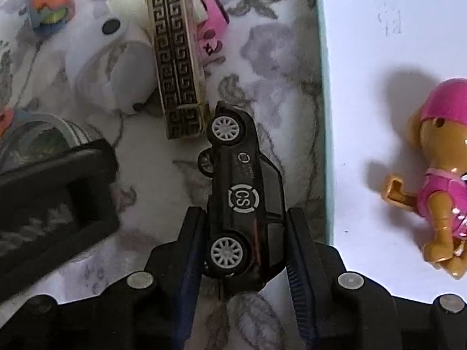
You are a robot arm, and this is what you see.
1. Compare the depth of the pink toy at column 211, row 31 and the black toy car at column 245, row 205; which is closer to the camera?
That's the black toy car.
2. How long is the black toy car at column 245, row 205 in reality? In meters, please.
I'd say 0.06 m.
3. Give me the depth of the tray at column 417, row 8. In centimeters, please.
That's 17 cm.
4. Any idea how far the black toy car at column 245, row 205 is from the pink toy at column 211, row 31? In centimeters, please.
Somewhere around 11 cm.
